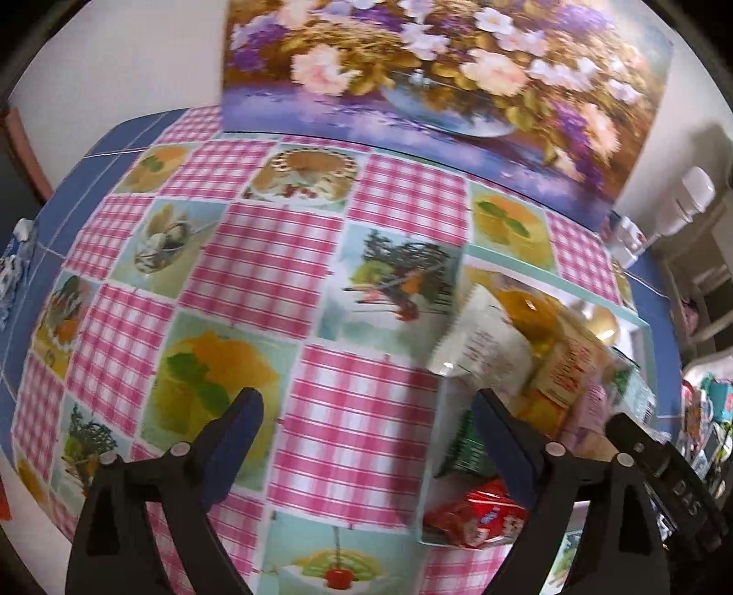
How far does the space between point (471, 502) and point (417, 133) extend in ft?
1.208

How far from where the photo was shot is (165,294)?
0.692 feet

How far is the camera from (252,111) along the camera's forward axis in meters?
0.293

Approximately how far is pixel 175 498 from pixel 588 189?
0.481 m

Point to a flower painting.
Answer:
(435, 69)

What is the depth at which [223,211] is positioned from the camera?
254 mm

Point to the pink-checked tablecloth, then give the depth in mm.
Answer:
(275, 256), 237 mm

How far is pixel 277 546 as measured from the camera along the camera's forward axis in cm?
14.2

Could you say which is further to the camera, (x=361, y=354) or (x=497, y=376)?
(x=361, y=354)

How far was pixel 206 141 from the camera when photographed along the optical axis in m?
0.310

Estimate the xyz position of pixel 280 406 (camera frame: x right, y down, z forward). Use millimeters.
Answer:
(-61, 66, 187)

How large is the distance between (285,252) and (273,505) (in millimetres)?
206

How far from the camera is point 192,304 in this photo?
0.210 m

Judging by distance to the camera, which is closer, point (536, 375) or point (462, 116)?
point (536, 375)

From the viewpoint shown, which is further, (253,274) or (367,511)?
(253,274)

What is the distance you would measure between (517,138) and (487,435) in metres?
0.345

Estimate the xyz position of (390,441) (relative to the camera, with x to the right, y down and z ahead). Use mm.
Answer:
(18, 90, 185)

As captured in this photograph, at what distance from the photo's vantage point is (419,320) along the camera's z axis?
0.740 feet

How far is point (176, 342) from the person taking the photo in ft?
0.641
